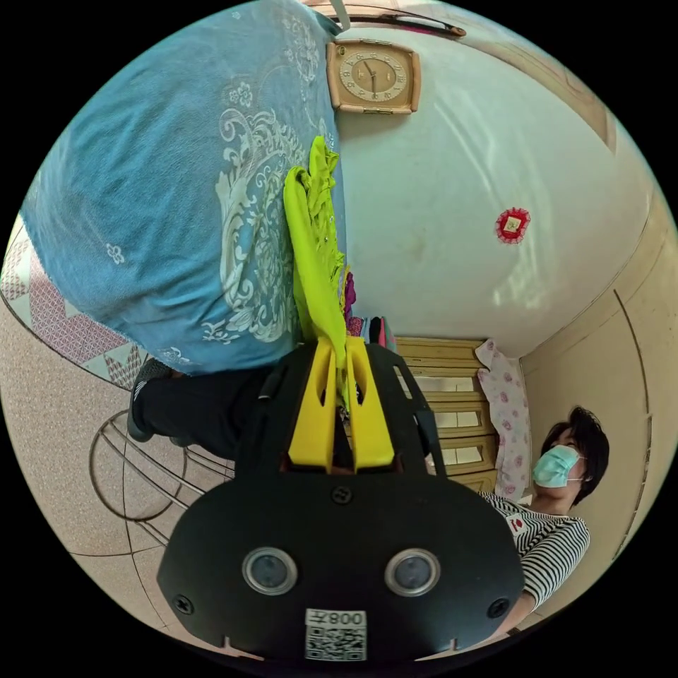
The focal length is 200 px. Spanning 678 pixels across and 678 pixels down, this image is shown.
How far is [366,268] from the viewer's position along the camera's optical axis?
7.608 feet

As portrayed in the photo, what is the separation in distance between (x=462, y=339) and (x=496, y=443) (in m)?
2.072

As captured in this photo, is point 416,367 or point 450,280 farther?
point 416,367

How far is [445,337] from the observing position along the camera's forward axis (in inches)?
138.38

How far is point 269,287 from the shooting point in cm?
45.5

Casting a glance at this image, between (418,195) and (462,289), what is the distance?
1516 mm

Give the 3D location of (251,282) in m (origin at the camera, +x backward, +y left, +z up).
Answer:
(-0.356, 0.175, 0.118)

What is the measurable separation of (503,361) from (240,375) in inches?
169.27

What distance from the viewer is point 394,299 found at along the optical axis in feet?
9.141

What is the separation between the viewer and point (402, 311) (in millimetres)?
3002

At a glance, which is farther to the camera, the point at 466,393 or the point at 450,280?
the point at 466,393

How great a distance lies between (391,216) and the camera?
5.422 feet

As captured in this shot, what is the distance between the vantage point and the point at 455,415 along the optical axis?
290.0cm

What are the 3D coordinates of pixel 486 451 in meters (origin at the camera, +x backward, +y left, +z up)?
(-2.498, -2.482, -1.839)

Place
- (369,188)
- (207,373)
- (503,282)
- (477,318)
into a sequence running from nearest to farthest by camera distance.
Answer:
(207,373) → (369,188) → (503,282) → (477,318)

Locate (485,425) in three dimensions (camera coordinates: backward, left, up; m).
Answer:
(-2.703, -2.528, -1.429)

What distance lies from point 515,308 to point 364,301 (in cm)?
252.9

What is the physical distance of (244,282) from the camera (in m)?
0.337

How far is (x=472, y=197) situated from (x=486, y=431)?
3450 millimetres

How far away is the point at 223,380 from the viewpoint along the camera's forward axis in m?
0.493

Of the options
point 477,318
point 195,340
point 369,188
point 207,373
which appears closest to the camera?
point 195,340

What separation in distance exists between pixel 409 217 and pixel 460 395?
291.9 centimetres
